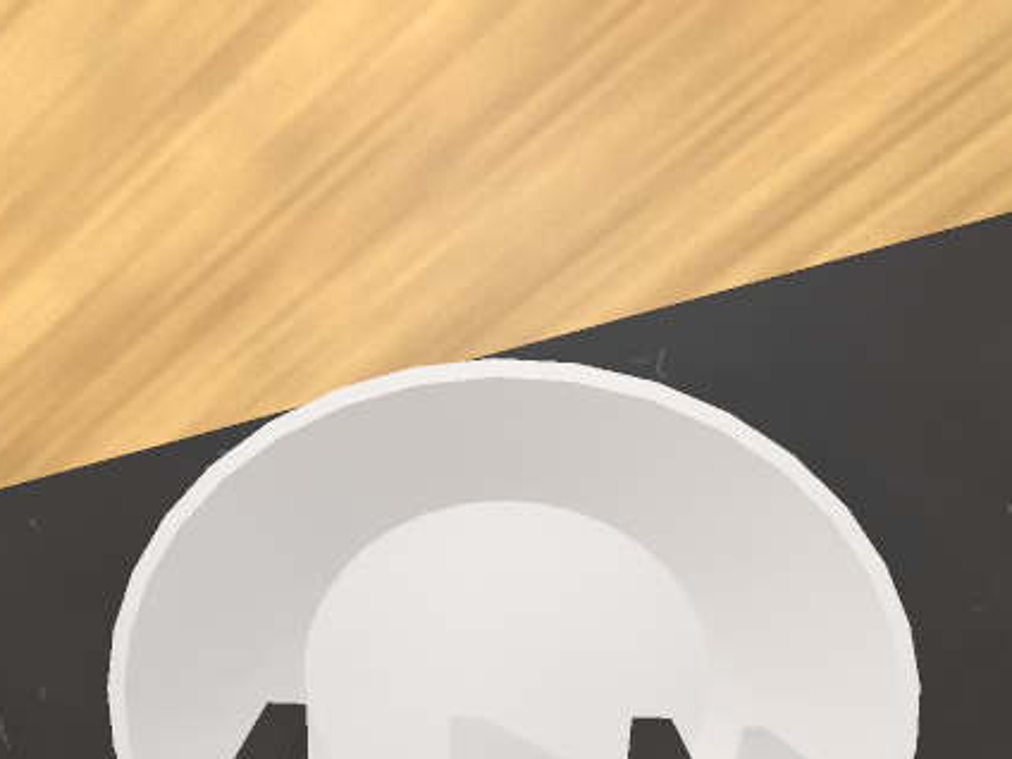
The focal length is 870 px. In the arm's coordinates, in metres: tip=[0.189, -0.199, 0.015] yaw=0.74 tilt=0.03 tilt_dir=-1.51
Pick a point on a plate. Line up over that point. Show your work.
Plate: at (516, 616)
Where the gripper would land: (472, 678)
Offset right in the image ≈ 0.009 m
Offset up in the image ≈ 0.015 m
Image right, in the arm's axes = (cos(yaw), sin(yaw)) = (cos(0.74), sin(0.74)) = (0.738, 0.674)
Image up, in the arm's axes = (-sin(yaw), cos(yaw)) = (-0.674, 0.738)
Move = offset right * image right + offset up * image up = 0.009 * (0.738, 0.674) + 0.015 * (-0.674, 0.738) = (-0.003, 0.017) m
Goal = tip + move = (0.189, -0.199) + (-0.003, 0.017) = (0.186, -0.182) m
Length of the move = sqrt((-0.003)^2 + 0.017^2) = 0.017 m
Lined up already (within 0.02 m)? 0.017 < 0.02, so yes
